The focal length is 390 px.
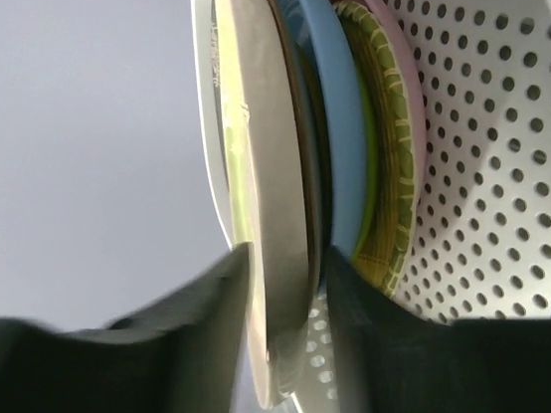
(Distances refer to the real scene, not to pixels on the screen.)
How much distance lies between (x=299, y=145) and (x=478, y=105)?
9.4 cm

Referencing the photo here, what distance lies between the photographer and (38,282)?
0.59 meters

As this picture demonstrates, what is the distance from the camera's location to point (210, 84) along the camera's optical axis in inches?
13.49

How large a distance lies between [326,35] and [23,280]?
0.59 metres

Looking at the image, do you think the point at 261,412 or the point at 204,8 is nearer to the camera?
the point at 204,8

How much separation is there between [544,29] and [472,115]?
4.4 centimetres

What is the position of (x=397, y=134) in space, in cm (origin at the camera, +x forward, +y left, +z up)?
(15.4, -4.9, 2.9)

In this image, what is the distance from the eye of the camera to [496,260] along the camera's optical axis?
17.1 centimetres

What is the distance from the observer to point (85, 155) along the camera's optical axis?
1.655 feet

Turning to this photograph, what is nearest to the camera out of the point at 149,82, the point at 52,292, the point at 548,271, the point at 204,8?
the point at 548,271

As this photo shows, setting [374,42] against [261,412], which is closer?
[374,42]

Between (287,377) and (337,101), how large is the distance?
10.8 cm

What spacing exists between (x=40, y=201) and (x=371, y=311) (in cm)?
54.2

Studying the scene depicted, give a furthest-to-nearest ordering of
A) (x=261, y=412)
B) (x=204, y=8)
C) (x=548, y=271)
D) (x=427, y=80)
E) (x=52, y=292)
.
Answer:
(x=261, y=412) → (x=52, y=292) → (x=204, y=8) → (x=427, y=80) → (x=548, y=271)

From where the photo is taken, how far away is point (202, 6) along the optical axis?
0.31m

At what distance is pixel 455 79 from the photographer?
17.6 centimetres

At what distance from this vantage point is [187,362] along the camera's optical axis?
7.4 centimetres

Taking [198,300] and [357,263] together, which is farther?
[357,263]

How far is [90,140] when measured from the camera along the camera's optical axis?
0.50 m

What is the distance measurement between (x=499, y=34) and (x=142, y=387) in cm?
17.2

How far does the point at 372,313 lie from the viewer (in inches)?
3.21

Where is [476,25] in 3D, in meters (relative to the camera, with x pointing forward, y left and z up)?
(0.160, -0.086, 0.077)

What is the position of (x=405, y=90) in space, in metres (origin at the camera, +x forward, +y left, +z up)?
(0.150, -0.051, 0.046)
